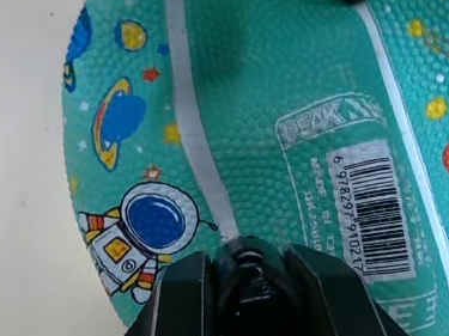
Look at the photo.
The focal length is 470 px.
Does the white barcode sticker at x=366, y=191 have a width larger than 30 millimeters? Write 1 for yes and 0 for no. 0
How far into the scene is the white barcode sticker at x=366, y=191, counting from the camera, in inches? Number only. 4.2
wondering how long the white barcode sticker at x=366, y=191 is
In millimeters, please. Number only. 31
